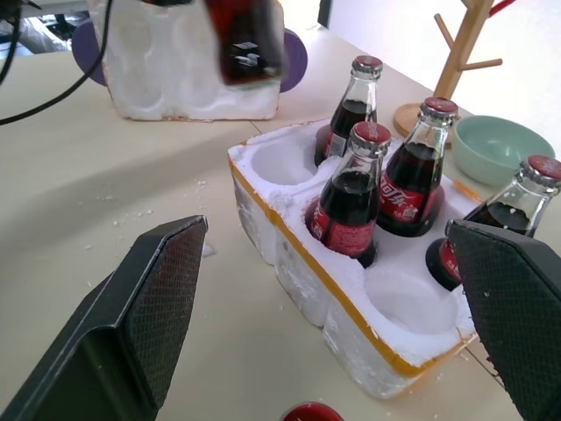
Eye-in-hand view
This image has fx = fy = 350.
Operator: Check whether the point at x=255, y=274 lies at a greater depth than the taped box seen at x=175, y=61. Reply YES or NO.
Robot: NO.
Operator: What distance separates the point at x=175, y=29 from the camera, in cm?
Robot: Looks like 45.3 cm.
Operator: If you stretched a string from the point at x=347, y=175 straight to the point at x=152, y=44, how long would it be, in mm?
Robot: Just about 364 mm.
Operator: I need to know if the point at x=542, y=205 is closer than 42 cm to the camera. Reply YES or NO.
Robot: YES.
